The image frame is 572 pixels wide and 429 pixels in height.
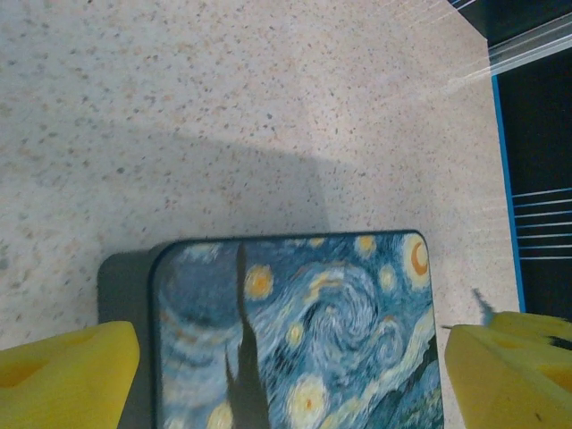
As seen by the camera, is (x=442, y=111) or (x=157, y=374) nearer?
(x=157, y=374)

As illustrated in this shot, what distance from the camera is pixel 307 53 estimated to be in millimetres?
279

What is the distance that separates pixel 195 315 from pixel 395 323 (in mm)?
117

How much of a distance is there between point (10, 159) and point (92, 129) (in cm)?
3.6

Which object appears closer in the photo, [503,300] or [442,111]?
[442,111]

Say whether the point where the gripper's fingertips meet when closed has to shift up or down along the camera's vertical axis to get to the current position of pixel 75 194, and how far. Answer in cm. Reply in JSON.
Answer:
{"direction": "up", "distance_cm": 4.3}

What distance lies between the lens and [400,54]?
1.261 feet

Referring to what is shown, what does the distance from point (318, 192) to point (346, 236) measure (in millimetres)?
106

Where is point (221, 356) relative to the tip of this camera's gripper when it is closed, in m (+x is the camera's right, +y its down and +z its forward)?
(-0.023, 0.013, 0.022)

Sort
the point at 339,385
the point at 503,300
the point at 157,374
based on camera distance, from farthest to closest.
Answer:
the point at 503,300 > the point at 339,385 > the point at 157,374

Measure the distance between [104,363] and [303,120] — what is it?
22.2 centimetres

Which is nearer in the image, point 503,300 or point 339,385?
point 339,385

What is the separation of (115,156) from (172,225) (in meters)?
0.045

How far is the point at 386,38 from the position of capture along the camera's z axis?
1.204ft

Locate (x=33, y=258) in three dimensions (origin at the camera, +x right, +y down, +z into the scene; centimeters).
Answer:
(-10.7, 1.9, 14.5)

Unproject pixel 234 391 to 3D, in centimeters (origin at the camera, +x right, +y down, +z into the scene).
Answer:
(-1.7, 6.0, 11.7)

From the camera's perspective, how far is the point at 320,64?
28.8cm

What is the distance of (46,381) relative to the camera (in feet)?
0.204

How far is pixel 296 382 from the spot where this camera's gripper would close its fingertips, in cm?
5.3

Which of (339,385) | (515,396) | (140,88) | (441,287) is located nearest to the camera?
(515,396)

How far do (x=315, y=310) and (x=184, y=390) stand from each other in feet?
0.201

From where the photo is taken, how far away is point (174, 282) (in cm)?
10.8

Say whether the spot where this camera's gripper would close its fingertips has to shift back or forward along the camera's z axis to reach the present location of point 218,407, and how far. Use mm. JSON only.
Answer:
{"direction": "forward", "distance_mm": 20}

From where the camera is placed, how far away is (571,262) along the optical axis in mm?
555

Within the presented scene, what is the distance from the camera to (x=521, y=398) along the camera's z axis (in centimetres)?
6.5

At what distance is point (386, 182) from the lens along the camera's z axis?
333 mm

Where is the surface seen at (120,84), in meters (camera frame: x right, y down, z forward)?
(-0.085, -0.067, 0.178)
